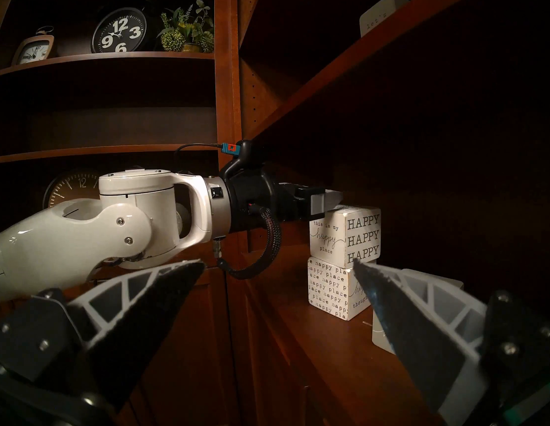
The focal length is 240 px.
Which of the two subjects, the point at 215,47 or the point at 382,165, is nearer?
the point at 382,165

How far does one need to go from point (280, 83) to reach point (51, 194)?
28.65 inches

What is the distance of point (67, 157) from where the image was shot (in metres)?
0.564

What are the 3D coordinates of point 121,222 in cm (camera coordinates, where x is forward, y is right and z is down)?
(21.4, -14.3, 1.0)

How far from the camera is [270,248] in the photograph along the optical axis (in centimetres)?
24.6

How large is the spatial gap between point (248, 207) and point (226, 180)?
42 millimetres

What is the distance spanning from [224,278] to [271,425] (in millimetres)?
392

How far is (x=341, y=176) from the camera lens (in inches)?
27.22

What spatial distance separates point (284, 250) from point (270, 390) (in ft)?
1.101

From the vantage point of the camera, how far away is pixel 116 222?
0.687ft

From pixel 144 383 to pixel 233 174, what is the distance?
768mm

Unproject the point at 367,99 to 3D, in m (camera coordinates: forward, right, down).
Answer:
(0.258, 0.105, -0.128)

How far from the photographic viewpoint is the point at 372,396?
0.654ft

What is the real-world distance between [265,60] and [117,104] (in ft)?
1.852

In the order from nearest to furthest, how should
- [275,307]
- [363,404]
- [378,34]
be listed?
[378,34]
[363,404]
[275,307]

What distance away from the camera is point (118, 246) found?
0.690 ft

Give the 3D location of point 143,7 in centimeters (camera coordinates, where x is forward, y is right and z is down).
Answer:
(64.8, -44.4, -68.2)

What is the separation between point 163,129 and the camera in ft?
2.766

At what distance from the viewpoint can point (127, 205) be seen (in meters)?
0.216

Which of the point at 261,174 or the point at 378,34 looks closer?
the point at 378,34

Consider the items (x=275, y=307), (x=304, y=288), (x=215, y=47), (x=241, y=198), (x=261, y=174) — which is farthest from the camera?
(x=215, y=47)

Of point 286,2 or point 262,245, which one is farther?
point 262,245

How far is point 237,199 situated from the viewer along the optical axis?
27.6cm
